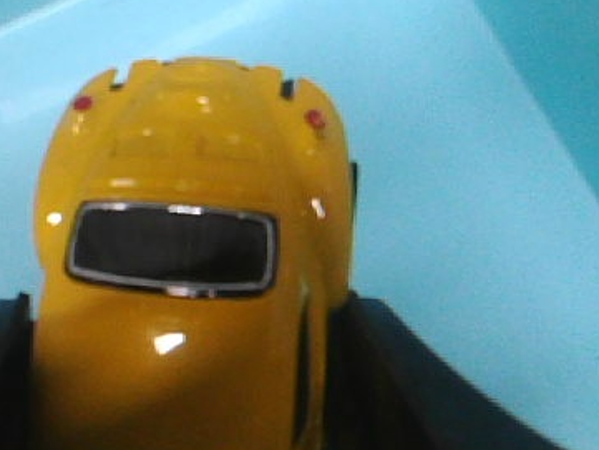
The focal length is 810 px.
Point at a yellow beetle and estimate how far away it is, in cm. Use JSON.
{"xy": [194, 198], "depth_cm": 10.8}
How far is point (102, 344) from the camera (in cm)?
10.3
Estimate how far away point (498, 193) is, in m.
0.214
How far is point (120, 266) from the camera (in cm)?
10.5
